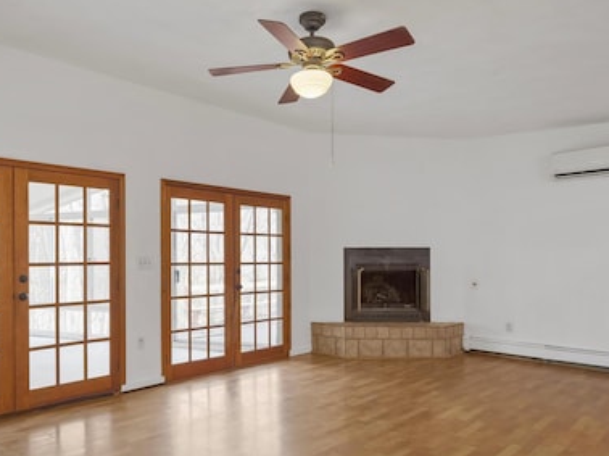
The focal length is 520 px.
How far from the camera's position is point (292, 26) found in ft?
12.0

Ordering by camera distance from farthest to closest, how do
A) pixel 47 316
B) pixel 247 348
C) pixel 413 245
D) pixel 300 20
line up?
1. pixel 413 245
2. pixel 247 348
3. pixel 47 316
4. pixel 300 20

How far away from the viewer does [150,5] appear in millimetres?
3341

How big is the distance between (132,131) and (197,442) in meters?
2.91

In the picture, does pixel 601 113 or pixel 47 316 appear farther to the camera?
pixel 601 113

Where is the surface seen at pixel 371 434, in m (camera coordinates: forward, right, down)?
(3.67, 0.47, 1.48)

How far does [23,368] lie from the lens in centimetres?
397

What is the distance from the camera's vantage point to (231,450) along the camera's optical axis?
330cm

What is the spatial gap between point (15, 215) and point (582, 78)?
496 cm

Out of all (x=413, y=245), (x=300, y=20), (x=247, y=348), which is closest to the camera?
(x=300, y=20)

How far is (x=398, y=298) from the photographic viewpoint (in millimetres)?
7161

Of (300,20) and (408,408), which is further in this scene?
(408,408)

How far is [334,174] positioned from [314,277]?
1.38 m

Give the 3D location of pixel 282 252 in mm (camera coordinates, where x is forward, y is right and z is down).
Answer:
(6489, -291, 316)

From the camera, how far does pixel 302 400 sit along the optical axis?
4.51 metres

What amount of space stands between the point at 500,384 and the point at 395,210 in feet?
8.78

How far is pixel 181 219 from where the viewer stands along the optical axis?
5341mm

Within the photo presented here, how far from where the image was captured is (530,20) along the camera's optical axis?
3.74 m

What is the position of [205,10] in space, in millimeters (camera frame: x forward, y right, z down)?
(3417, -651, -1391)

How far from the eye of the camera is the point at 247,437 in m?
3.55

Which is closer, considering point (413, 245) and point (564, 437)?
point (564, 437)

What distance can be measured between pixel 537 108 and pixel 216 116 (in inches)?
134

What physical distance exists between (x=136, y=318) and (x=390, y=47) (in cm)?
328
